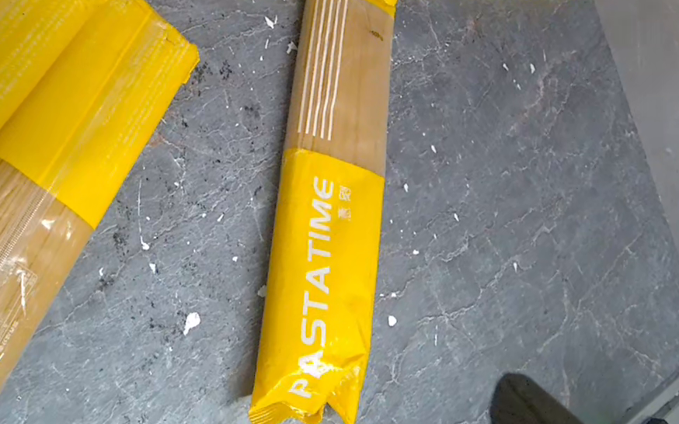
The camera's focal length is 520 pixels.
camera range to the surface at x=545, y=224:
0.560 m
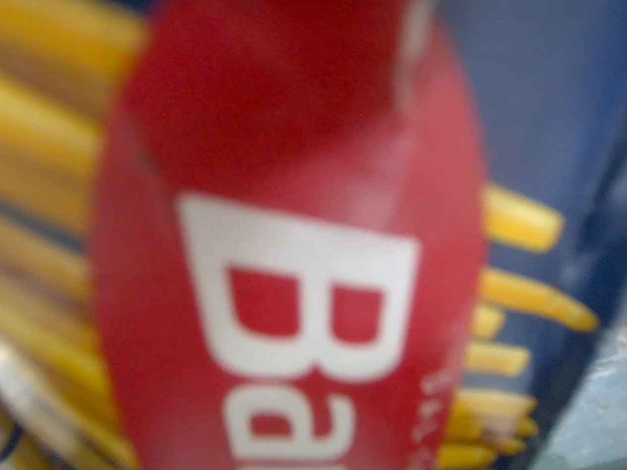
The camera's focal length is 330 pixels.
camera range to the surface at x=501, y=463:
0.064 m
